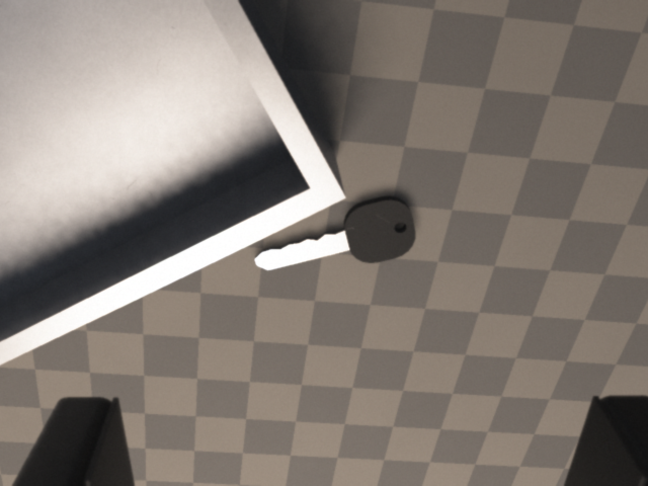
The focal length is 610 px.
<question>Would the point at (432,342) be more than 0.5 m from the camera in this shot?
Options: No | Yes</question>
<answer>No</answer>
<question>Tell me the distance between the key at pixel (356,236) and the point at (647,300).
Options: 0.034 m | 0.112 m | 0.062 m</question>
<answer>0.112 m</answer>
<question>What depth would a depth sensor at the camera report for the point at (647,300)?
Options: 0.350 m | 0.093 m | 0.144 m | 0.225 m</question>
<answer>0.225 m</answer>
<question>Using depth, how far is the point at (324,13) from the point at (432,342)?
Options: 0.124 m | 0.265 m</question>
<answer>0.124 m</answer>
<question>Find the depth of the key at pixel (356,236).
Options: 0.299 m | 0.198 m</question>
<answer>0.198 m</answer>
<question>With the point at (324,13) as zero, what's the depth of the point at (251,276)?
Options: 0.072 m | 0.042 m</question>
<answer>0.042 m</answer>
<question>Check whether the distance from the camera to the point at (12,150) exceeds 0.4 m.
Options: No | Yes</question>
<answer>No</answer>
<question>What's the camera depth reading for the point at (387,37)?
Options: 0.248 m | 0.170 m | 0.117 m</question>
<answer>0.170 m</answer>
